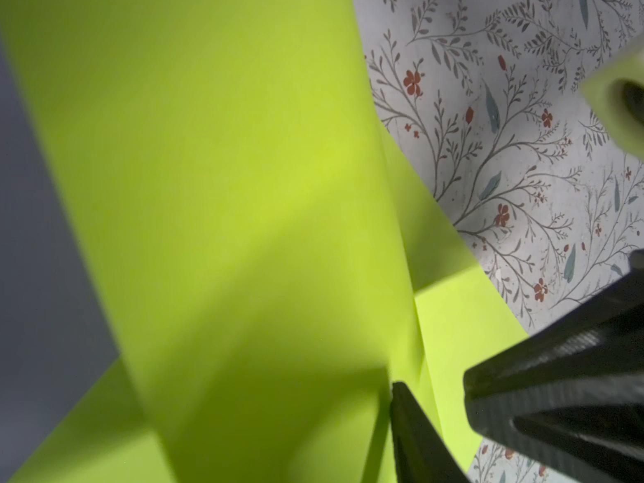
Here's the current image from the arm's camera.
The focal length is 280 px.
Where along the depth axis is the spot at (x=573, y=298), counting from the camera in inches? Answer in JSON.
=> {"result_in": 9.2}
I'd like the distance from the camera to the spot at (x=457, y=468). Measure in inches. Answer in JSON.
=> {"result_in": 2.4}
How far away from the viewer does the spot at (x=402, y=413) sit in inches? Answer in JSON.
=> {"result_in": 3.1}
